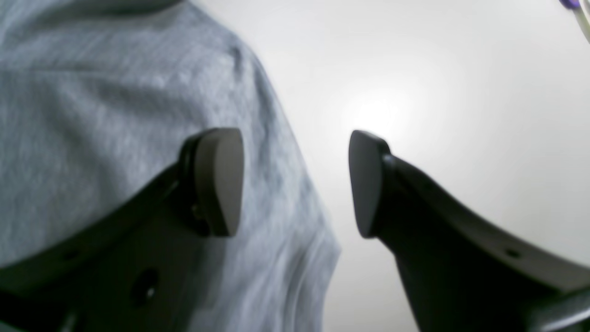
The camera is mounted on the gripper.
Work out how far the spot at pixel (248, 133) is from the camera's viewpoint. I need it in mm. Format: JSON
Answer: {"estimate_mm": 192}
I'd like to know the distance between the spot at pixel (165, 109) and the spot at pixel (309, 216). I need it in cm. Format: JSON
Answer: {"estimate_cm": 12.9}
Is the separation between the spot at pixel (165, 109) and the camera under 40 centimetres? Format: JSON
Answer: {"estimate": true}
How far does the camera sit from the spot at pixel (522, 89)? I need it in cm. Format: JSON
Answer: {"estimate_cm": 28.1}
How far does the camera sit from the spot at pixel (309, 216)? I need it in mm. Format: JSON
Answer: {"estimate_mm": 194}
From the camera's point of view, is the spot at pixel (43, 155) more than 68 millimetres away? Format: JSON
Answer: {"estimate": true}
